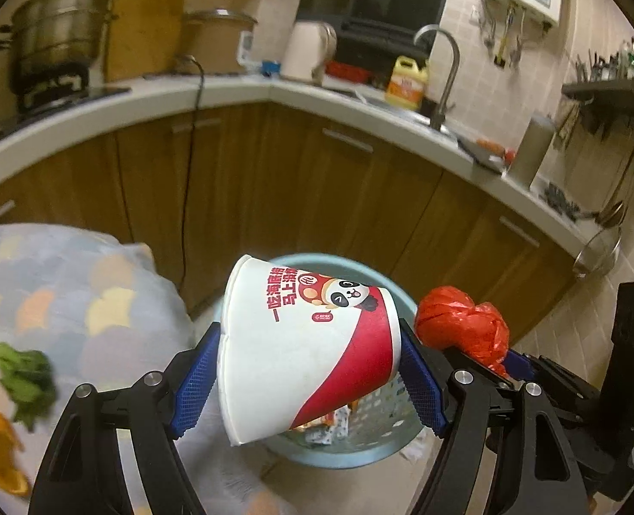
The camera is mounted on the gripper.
distance from the light blue trash basket at x=331, y=456 to point x=446, y=304 (m): 0.160
distance from point x=334, y=262 to point x=128, y=361 (m): 0.283
distance from point x=147, y=360 to point x=414, y=83 (m): 1.148
distance from point x=203, y=294 to point x=507, y=157 (m): 1.302
depth of the light blue trash basket at x=331, y=456 (m): 0.181
estimated depth of point x=203, y=294 (m): 0.886
point x=147, y=360-point x=334, y=262 closer to camera: point x=147, y=360
point x=128, y=361 distance from viewpoint (m): 0.150
